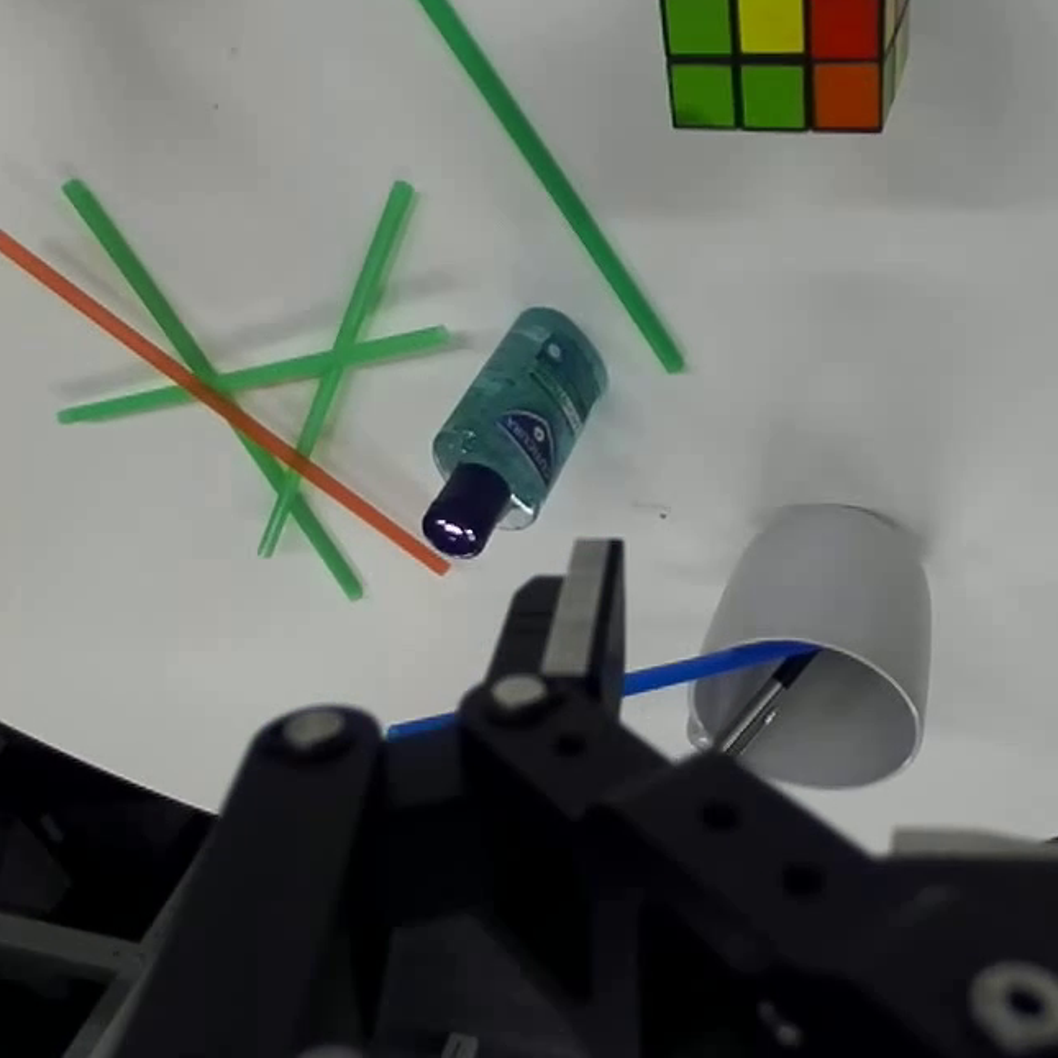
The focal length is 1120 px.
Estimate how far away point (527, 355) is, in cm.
44.5
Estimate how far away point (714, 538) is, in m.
0.523
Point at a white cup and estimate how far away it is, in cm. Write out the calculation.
Pixel: (827, 583)
Endpoints: (707, 631), (928, 659)
Size in pixels = √((928 - 707)² + (659 - 631)²) = 223 px
Real size ≈ 8.7 cm
Depth = focal length · real size / size in pixels = 1120 · 8.7 / 223 = 43.7 cm
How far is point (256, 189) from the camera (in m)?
0.467
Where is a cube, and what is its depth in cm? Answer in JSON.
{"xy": [776, 18], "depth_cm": 26.2}
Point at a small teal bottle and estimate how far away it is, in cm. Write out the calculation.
Pixel: (524, 410)
Endpoints: (457, 403), (560, 472)
Size in pixels = √((560 - 457)² + (472 - 403)²) = 124 px
Real size ≈ 4.8 cm
Depth = focal length · real size / size in pixels = 1120 · 4.8 / 124 = 43.4 cm
